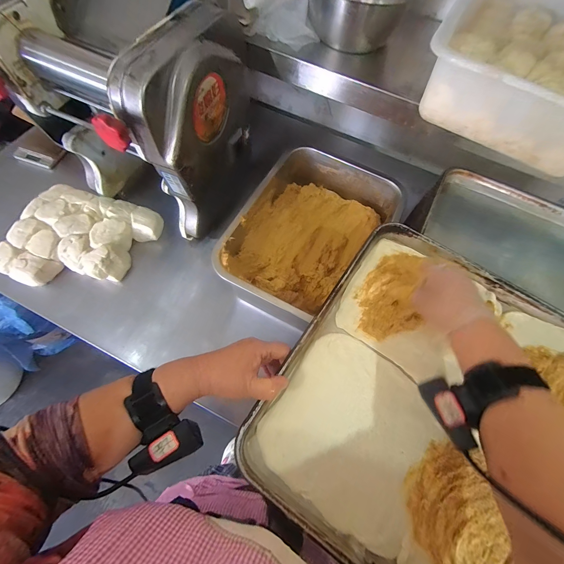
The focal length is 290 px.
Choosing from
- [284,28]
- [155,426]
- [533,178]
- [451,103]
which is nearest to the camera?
[155,426]

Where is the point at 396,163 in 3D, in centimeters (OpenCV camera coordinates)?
(34.4, -35.4, 85.7)

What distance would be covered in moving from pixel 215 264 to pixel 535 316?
491 mm

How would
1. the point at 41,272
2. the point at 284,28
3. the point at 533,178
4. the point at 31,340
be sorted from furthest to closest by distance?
the point at 31,340, the point at 533,178, the point at 41,272, the point at 284,28

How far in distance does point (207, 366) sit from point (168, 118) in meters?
0.332

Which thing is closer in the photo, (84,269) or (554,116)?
(554,116)

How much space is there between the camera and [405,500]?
316 millimetres

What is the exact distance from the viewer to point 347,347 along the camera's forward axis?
37.6cm

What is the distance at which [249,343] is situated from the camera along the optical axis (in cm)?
34.6

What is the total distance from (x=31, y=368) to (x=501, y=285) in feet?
5.035

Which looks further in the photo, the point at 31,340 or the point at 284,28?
the point at 31,340

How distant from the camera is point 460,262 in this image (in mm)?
431

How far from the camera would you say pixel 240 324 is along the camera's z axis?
0.589 meters

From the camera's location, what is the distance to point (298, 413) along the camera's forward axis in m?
0.346

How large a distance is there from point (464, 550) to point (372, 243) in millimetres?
375

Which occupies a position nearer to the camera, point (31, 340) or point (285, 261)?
point (285, 261)

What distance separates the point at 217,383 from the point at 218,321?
271 mm

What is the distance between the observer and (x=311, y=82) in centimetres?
49.8

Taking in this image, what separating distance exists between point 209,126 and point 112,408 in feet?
1.369

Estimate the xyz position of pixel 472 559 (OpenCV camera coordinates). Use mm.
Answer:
(200, 291, 300)

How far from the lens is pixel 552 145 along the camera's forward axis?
355mm

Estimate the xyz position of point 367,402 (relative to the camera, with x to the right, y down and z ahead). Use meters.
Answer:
(0.106, 0.150, 0.355)

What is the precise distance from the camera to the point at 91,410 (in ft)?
0.946
